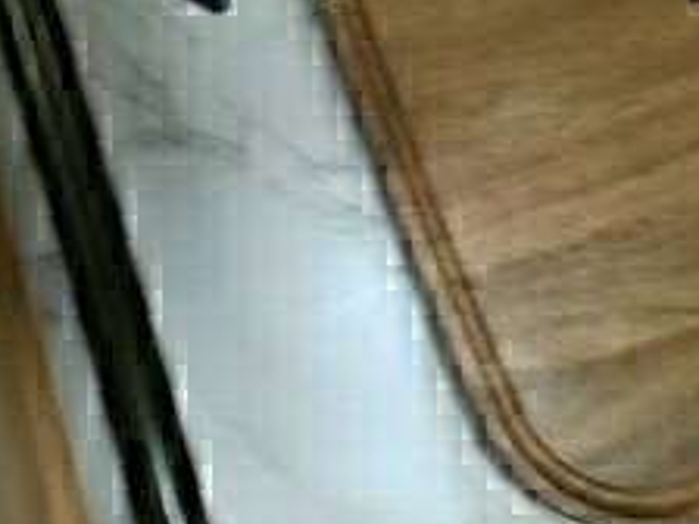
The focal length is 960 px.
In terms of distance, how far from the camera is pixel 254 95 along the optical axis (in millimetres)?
377

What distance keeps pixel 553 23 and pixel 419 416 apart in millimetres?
157

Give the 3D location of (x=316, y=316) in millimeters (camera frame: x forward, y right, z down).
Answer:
(366, -12, 21)

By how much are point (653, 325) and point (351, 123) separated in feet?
0.440

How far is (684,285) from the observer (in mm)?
361

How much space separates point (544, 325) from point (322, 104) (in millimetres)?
119

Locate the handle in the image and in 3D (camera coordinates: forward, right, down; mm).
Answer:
(110, 344), at (270, -68, 24)

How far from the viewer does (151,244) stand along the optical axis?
36.7 centimetres

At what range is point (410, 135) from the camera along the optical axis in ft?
1.198

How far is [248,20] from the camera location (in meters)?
0.381

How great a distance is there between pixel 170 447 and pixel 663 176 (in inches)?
8.27

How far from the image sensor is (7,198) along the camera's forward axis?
36.3cm

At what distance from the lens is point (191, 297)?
365 millimetres

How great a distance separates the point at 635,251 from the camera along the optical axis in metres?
0.362

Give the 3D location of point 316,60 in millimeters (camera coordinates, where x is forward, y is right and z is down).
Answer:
(380, -13, -80)
